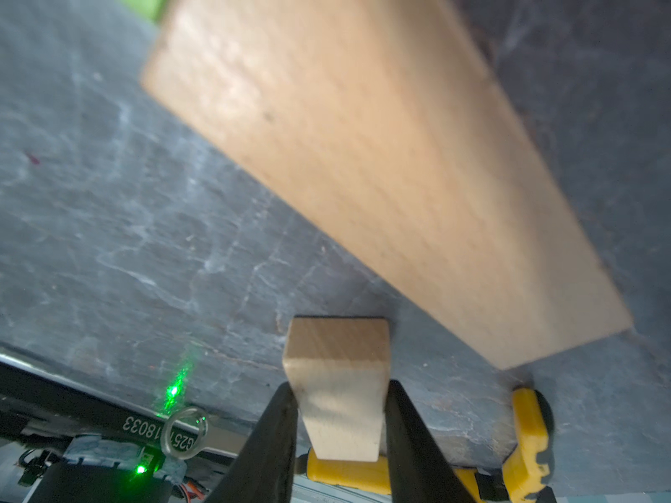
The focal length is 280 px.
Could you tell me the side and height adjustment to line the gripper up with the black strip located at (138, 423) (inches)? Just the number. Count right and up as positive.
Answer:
(-3.9, -1.7)
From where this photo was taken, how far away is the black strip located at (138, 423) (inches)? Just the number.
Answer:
5.3
